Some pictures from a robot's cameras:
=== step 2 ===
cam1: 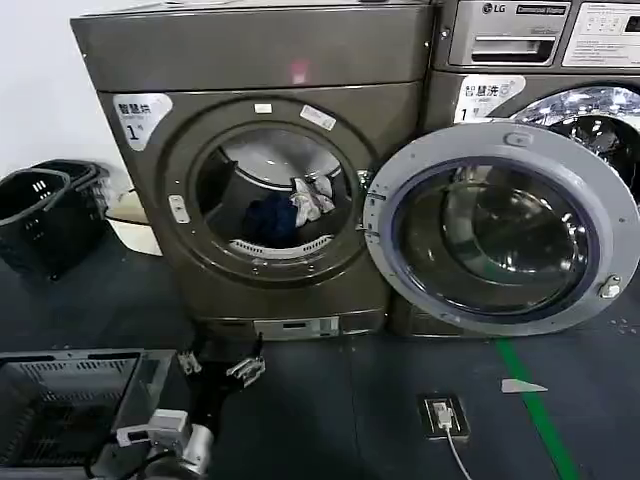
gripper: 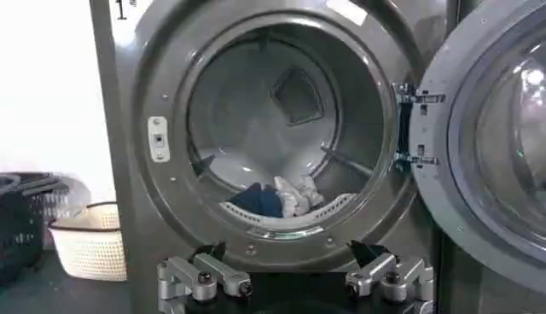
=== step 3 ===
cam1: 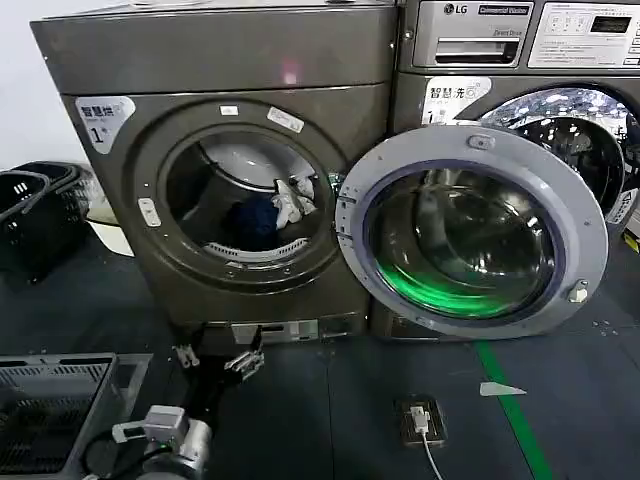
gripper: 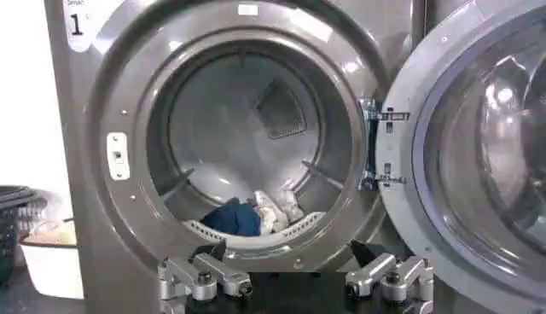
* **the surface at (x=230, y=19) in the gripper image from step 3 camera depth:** 7.5 inches
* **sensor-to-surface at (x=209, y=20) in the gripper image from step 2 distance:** 8.9 inches
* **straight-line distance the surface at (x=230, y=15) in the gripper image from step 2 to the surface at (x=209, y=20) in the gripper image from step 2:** 0.7 inches
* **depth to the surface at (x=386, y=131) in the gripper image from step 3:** 7.2 inches
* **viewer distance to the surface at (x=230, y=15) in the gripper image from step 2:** 8.9 inches
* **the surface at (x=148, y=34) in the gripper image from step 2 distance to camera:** 8.5 inches
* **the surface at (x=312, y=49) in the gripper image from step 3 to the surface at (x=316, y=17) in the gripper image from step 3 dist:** 0.9 inches
